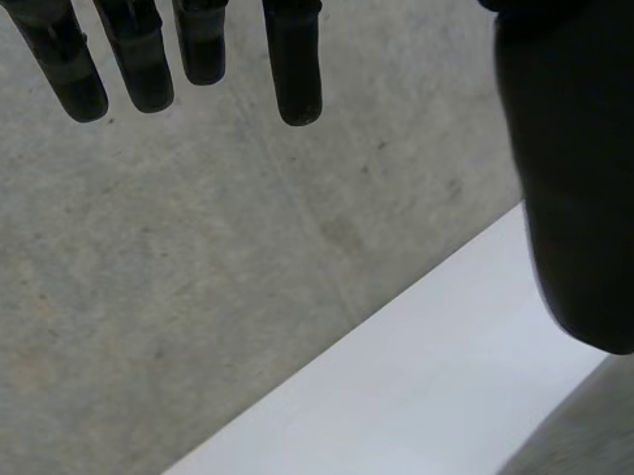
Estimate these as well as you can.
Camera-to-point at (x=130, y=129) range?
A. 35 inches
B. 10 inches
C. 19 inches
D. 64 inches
C

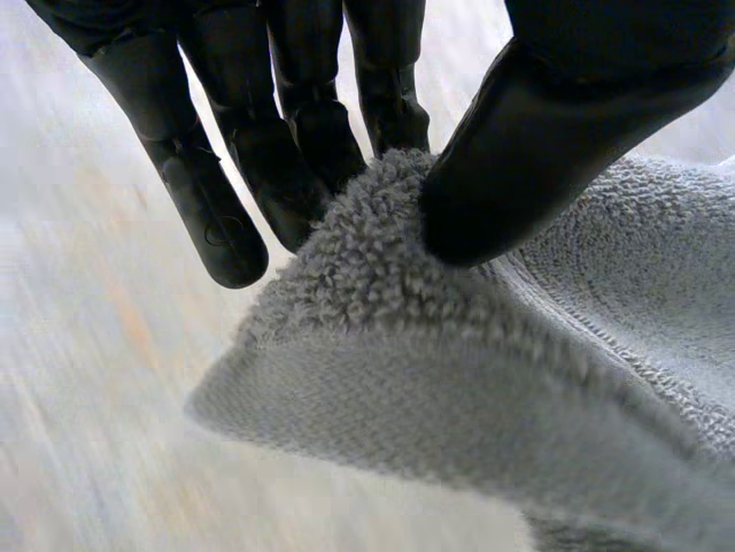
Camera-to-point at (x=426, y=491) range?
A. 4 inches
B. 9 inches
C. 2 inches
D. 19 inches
D

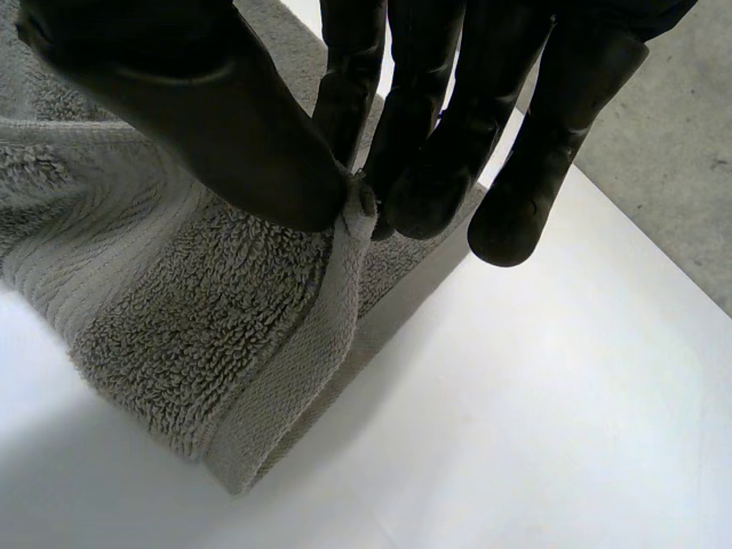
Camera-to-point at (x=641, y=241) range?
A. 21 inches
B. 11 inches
A

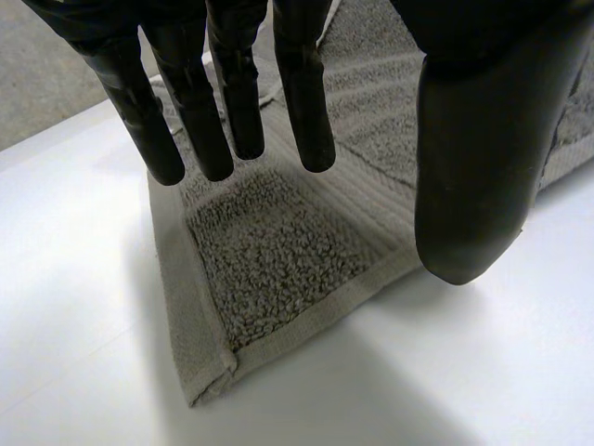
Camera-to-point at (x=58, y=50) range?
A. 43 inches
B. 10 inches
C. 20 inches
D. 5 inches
C

